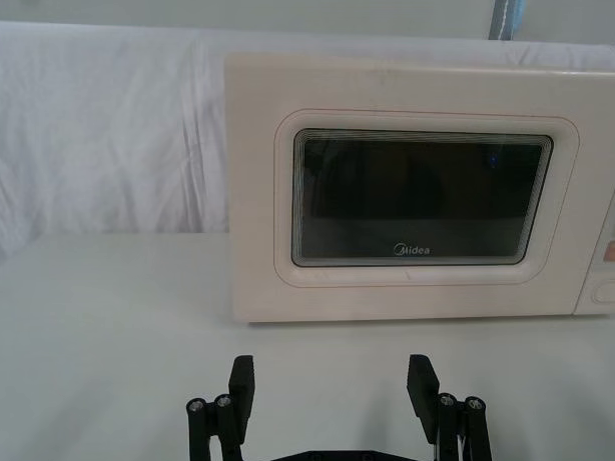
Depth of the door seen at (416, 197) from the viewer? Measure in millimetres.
Close to 352 mm.

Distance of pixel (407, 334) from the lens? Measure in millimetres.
Close to 395 mm.

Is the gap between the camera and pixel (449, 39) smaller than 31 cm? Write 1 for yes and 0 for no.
0

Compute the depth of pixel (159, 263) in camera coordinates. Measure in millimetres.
Its depth is about 528 mm.

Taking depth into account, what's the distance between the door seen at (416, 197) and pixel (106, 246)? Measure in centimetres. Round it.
Approximately 45 cm.

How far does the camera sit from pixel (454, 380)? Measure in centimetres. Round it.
Looks like 34 cm.

